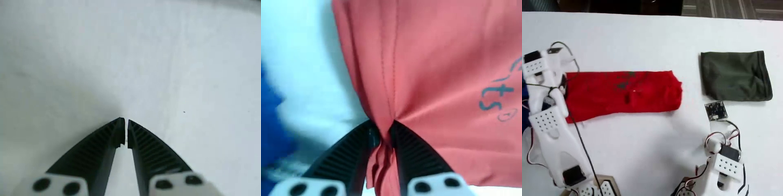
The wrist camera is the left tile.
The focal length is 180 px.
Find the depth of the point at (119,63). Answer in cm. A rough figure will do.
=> 13 cm
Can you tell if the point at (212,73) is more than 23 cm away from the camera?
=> No
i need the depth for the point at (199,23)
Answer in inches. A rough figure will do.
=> 5 in
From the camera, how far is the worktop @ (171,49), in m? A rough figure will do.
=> 0.13 m
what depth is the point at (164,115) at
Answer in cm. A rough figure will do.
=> 14 cm
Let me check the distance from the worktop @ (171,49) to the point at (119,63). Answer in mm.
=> 39 mm
